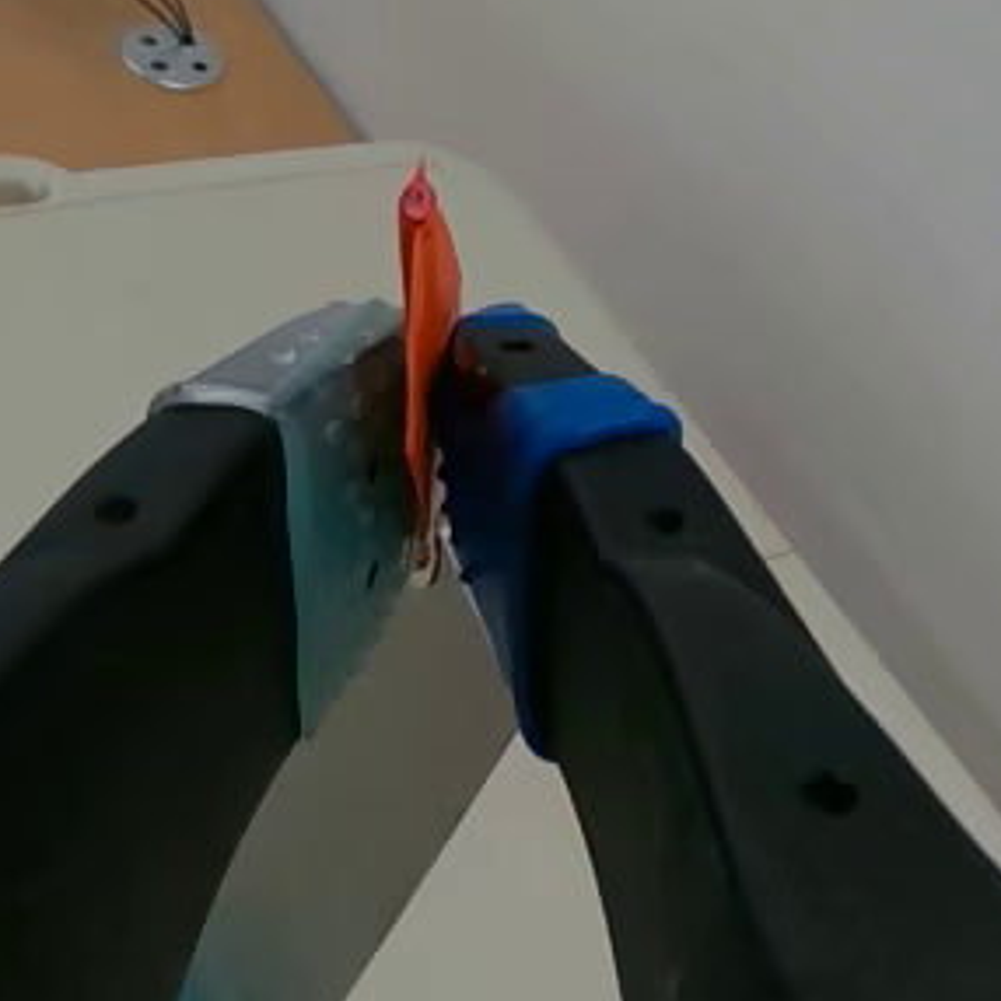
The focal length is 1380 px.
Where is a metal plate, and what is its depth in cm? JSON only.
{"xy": [173, 64], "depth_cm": 100.2}
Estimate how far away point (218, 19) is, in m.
1.06
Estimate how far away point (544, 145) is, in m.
0.86
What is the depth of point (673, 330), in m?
0.80
